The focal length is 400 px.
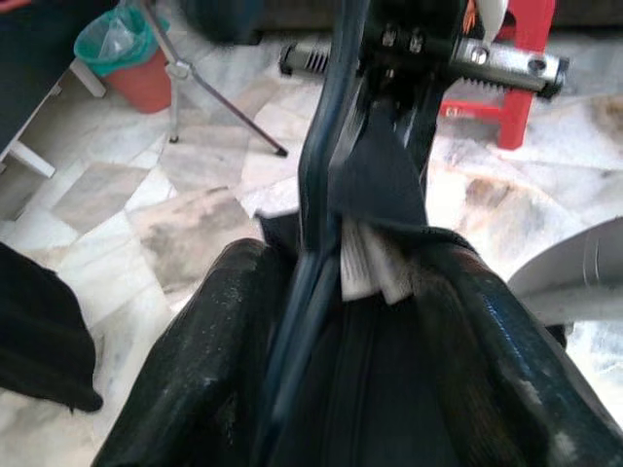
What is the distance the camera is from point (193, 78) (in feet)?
3.34

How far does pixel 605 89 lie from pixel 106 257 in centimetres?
145.6

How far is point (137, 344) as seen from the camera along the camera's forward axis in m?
0.98

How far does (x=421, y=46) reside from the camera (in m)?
0.14

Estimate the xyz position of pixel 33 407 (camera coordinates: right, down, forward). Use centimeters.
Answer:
(-70.0, 43.0, 96.7)

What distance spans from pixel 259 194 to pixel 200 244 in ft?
0.71

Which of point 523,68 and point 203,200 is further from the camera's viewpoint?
point 203,200

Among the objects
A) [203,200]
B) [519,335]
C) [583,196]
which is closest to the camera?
[519,335]

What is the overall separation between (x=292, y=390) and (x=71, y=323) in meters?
1.01

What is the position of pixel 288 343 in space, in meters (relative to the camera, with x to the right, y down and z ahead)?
(-0.006, 0.025, 0.088)

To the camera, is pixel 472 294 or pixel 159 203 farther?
pixel 159 203

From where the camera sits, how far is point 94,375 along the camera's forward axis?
3.191 ft

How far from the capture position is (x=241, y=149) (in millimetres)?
1215

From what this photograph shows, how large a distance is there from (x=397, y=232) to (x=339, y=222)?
0.01 m

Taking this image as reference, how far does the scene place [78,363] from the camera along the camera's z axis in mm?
892

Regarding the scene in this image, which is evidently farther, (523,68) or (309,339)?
(523,68)

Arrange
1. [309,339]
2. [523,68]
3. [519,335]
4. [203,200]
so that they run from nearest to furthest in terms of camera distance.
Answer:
1. [519,335]
2. [309,339]
3. [523,68]
4. [203,200]

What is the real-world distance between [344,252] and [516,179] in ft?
3.42

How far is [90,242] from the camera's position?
113.7 centimetres

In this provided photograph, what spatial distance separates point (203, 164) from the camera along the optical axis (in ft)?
3.97

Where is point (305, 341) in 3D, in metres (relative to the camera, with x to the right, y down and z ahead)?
(-0.003, 0.025, 0.091)

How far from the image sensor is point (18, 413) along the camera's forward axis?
0.97 metres

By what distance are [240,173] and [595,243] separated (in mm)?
981
